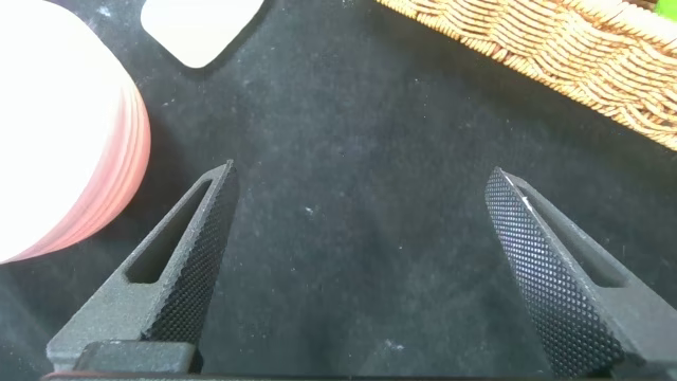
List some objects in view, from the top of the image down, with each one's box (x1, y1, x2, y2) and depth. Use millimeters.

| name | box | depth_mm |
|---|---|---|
| wicker basket | [377, 0, 677, 150] | 162 |
| white plastic object | [141, 0, 263, 69] | 251 |

